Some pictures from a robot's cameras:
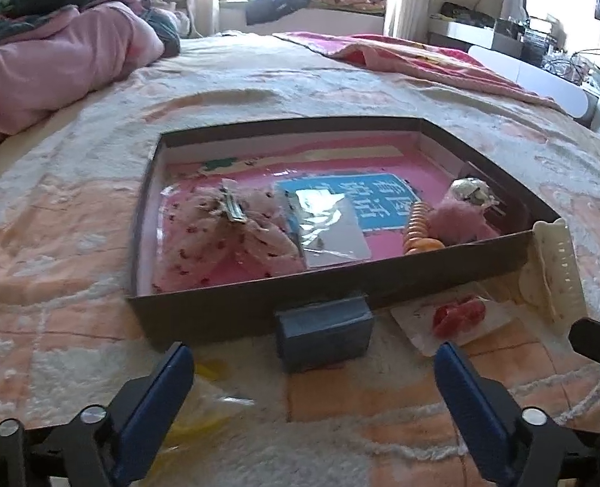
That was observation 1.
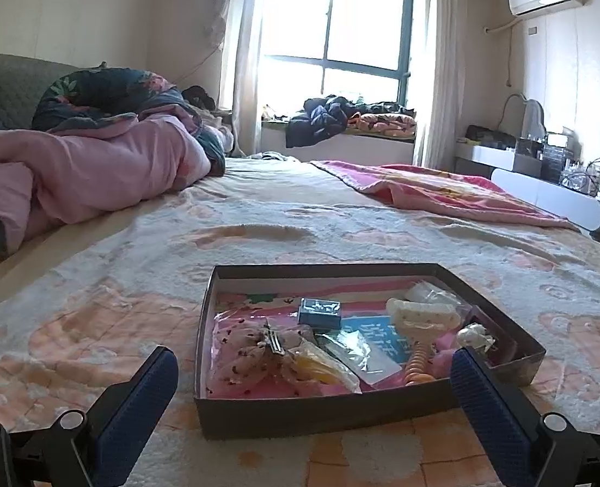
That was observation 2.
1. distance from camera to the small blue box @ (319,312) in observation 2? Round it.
0.32 m from the camera.
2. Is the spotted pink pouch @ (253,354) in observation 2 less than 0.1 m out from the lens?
no
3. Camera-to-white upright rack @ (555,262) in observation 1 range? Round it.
0.17 m, roughly.
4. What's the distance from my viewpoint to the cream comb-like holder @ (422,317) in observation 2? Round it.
It's about 0.30 m away.
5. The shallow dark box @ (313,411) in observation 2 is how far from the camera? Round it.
Depth: 0.19 m.
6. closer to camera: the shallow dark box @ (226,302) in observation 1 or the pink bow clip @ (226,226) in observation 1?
It looks like the shallow dark box is nearer.
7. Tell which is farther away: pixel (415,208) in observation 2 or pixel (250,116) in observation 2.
That would be pixel (250,116) in observation 2.
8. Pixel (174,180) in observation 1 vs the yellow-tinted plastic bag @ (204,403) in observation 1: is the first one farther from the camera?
yes
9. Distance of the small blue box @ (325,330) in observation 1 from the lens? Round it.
Approximately 0.14 m.
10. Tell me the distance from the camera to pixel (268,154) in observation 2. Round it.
2.52 m or so.
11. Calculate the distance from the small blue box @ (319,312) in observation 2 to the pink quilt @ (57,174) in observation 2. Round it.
That's roughly 0.60 m.
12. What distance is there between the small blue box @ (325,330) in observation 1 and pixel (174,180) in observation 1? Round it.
Looks like 0.22 m.
